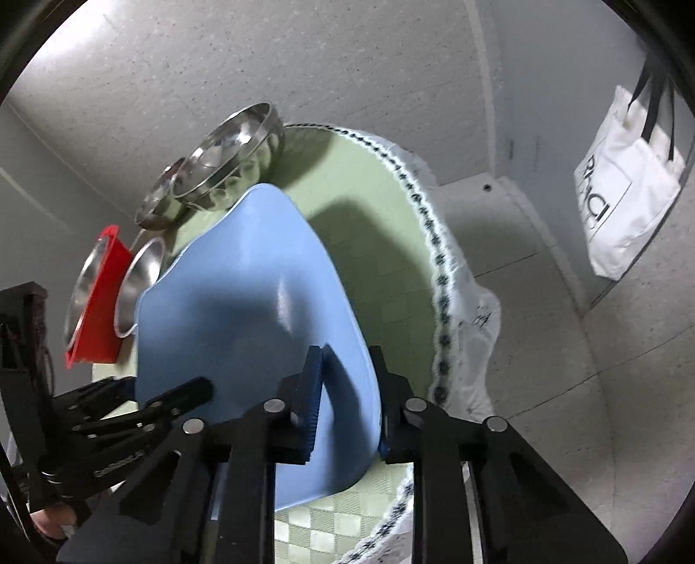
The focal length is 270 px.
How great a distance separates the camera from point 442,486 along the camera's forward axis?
0.045m

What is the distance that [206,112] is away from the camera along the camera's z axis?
76.6 cm

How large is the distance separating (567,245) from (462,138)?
2.235ft

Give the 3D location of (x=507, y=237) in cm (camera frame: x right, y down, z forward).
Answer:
(72.8, -23.4, 100.7)

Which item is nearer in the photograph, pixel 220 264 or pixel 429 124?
pixel 220 264

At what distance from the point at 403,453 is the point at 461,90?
1.246 metres

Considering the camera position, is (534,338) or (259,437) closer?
(259,437)

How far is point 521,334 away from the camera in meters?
0.820

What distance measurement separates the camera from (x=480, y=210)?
1.121 meters

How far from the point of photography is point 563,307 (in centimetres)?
78.0

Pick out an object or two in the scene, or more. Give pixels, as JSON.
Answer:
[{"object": "white tote bag", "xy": [626, 181]}]

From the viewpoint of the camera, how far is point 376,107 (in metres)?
0.881

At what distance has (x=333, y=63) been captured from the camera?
69.7cm

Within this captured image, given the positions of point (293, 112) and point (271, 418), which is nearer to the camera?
point (271, 418)

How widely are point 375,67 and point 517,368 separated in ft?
3.990

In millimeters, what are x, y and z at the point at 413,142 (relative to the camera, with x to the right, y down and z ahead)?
(315, -670, 1043)

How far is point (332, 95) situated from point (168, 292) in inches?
39.34

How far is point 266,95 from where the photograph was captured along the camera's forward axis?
770mm
